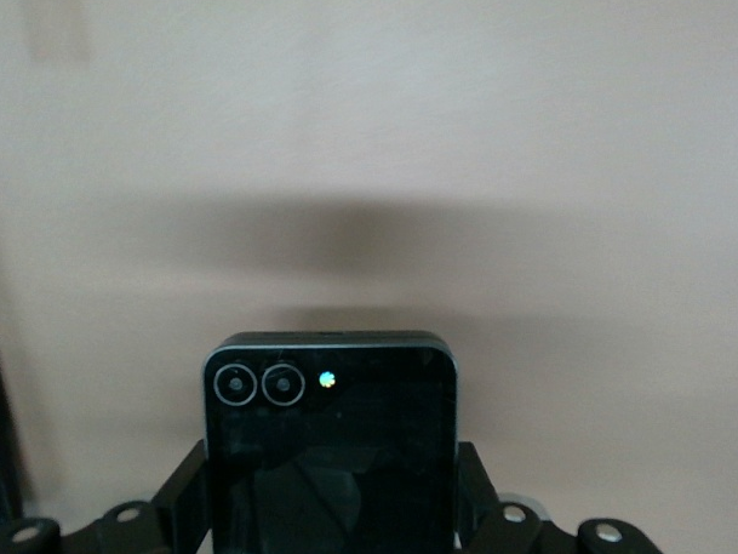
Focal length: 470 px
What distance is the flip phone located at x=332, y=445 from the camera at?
Around 5.2 inches.
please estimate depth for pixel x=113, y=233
About 7.4 inches from the camera.
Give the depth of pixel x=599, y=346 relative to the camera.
Approximately 8.1 inches.
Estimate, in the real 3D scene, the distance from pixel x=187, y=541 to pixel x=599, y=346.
That's roughly 6.9 inches.
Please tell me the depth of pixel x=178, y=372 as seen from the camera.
That's 8.0 inches.
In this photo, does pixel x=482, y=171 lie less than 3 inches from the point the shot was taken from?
No
